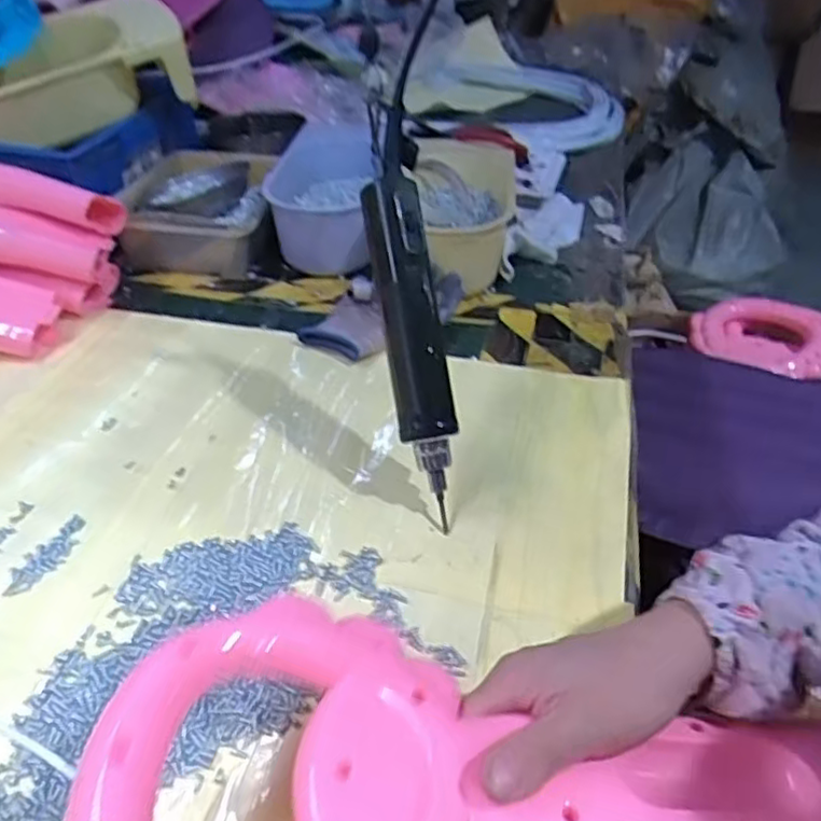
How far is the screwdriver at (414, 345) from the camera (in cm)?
49.6
